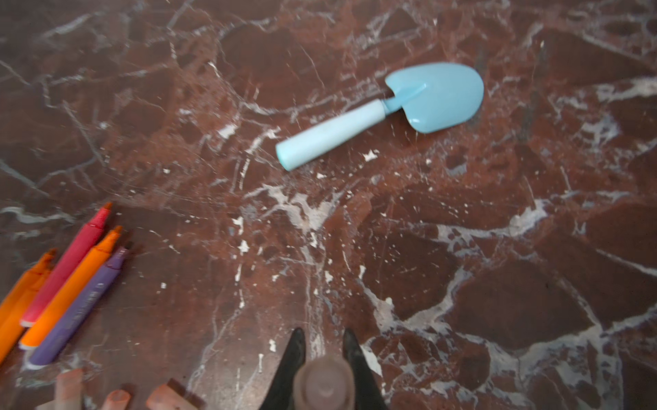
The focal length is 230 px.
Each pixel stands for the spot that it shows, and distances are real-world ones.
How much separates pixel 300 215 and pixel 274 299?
0.234ft

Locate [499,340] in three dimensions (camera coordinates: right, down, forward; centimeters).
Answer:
(12.7, 8.9, 16.4)

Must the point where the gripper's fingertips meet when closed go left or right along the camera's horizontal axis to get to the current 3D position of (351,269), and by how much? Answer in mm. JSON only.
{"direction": "right", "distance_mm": 27}

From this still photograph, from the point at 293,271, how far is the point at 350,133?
0.126m

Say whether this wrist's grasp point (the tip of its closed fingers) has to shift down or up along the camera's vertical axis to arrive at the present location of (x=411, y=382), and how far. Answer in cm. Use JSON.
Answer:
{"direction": "down", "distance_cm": 6.7}

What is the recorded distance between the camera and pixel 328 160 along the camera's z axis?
0.225 metres

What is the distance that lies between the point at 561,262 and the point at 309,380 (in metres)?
0.210

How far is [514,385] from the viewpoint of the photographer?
155 mm

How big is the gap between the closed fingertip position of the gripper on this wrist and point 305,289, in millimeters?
102

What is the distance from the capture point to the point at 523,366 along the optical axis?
15.8 centimetres

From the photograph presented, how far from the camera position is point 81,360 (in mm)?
209

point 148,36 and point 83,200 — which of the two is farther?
point 148,36

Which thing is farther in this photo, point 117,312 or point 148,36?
point 148,36

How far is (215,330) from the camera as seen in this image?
0.648ft

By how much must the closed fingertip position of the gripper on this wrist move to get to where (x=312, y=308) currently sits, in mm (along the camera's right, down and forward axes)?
(-5, 27, 95)

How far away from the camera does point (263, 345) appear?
0.187 metres

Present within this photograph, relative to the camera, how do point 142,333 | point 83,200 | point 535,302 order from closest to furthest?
point 535,302, point 142,333, point 83,200

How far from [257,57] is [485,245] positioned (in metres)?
0.302

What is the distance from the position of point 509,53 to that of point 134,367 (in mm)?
441

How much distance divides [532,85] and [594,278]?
16.0cm

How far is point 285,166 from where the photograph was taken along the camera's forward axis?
0.701 ft

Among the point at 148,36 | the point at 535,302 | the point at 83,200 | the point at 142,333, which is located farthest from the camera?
the point at 148,36

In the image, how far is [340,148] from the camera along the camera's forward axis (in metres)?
0.226

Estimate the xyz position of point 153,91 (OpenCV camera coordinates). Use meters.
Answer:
(-0.210, -0.137, 0.292)

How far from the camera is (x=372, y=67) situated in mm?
248

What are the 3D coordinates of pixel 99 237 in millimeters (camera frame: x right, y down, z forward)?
(-233, 30, 243)
